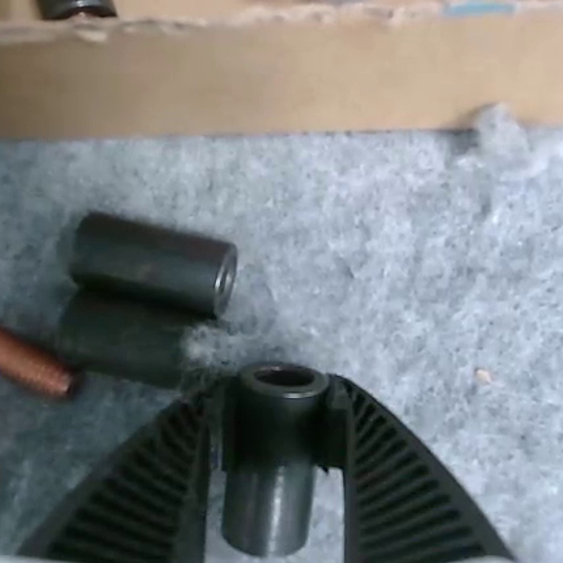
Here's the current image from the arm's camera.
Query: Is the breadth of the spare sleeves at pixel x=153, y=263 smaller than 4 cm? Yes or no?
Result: Yes.
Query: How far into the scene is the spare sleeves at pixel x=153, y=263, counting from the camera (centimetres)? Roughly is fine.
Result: 13
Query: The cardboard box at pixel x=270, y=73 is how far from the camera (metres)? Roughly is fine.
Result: 0.12
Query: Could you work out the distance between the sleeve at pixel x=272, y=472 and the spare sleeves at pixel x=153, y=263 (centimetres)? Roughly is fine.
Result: 5
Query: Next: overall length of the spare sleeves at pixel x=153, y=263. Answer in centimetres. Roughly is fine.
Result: 4
